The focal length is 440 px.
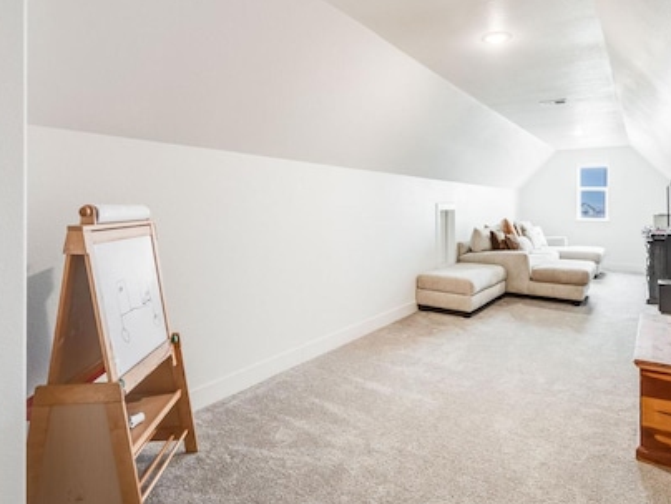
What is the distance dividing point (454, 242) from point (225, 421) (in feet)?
13.6

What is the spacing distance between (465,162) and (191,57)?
416cm

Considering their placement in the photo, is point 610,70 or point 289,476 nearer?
point 289,476

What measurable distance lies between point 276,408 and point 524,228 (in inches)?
216

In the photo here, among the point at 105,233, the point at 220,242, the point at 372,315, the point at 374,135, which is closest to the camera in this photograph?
the point at 105,233

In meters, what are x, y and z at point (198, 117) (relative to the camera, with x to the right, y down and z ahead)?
(-0.77, -0.78, 2.52)

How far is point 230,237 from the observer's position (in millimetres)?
3000

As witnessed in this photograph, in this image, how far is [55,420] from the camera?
5.65 ft

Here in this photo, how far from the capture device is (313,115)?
9.94 feet

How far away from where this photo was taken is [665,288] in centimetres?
456

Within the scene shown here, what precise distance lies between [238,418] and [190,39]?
206 cm

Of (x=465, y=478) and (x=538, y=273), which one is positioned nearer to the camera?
(x=465, y=478)

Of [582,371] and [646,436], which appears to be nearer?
[646,436]

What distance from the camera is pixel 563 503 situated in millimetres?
1844

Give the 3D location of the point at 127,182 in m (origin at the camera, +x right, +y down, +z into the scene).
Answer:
(-1.10, -0.39, 2.44)

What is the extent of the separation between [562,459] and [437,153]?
3378 mm

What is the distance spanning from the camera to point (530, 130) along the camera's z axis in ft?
18.9

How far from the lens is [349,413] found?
107 inches

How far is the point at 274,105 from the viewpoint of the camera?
2.74m

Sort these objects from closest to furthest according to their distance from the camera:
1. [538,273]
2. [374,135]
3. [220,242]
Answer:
[220,242] → [374,135] → [538,273]

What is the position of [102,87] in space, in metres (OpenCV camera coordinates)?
(-1.06, -0.77, 2.06)

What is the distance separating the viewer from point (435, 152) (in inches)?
186

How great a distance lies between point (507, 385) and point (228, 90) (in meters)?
2.62
